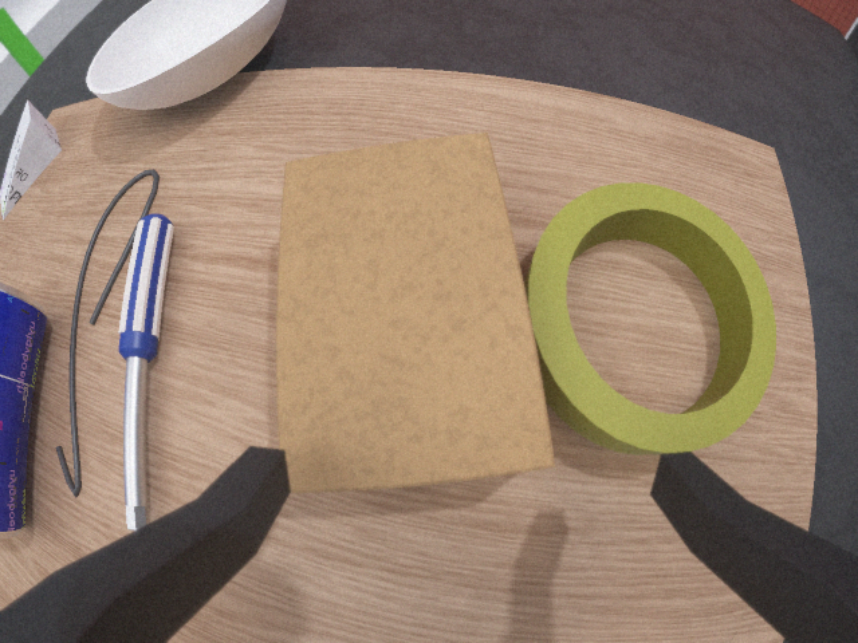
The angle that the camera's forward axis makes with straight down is 19 degrees.
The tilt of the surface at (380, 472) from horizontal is 0 degrees.
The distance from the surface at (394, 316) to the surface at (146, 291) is 11.8 cm.
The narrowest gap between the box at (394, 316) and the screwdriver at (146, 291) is 7.2 cm.
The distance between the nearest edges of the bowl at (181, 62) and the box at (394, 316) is 10.5 cm.
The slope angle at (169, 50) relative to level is 36 degrees.
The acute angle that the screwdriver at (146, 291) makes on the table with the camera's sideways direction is 84 degrees.
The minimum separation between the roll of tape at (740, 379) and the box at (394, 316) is 0.4 cm.
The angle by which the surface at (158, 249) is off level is 67 degrees.
